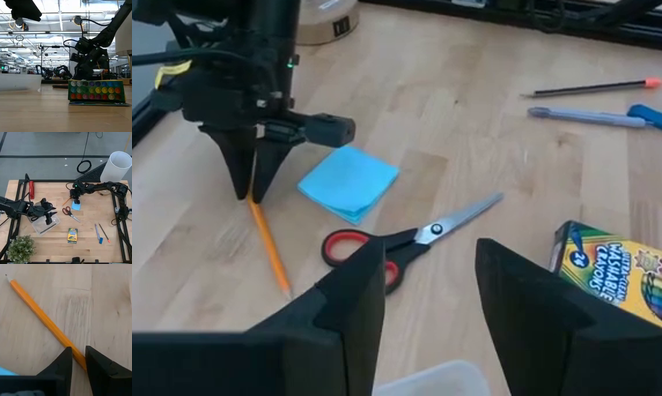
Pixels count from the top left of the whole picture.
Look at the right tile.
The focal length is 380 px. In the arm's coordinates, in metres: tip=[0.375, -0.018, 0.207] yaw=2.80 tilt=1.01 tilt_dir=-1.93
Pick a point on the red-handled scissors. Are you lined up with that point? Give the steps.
Red-handled scissors: at (407, 240)
Where the gripper would land if lowered straight down: (409, 393)
Error right in the image: about 0.000 m
Error up in the image: about 0.124 m
Image right, in the arm's axes = (cos(yaw), sin(yaw)) = (cos(2.80), sin(2.80)) = (-0.942, 0.335)
Image up, in the arm's axes = (-sin(yaw), cos(yaw)) = (-0.335, -0.942)
Move = error right * image right + error up * image up = 0.000 * (-0.942, 0.335) + 0.124 * (-0.335, -0.942) = (-0.042, -0.117) m
Target = tip + move = (0.375, -0.018) + (-0.042, -0.117) = (0.333, -0.135) m
Length of the move = sqrt((-0.042)^2 + (-0.117)^2) = 0.124 m
Lined up (within 0.02 m)? 0.124 >= 0.02, so no
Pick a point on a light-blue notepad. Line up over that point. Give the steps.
Light-blue notepad: at (350, 183)
Where the gripper would land if lowered straight down: (409, 393)
Error right in the image: about -0.057 m
Error up in the image: about 0.191 m
Image right, in the arm's axes = (cos(yaw), sin(yaw)) = (cos(2.80), sin(2.80)) = (-0.942, 0.335)
Image up, in the arm's axes = (-sin(yaw), cos(yaw)) = (-0.335, -0.942)
Move = error right * image right + error up * image up = -0.057 * (-0.942, 0.335) + 0.191 * (-0.335, -0.942) = (-0.010, -0.199) m
Target = tip + move = (0.375, -0.018) + (-0.010, -0.199) = (0.365, -0.217) m
Length of the move = sqrt((-0.010)^2 + (-0.199)^2) = 0.199 m
Lined up already (within 0.02 m)? 0.199 >= 0.02, so no
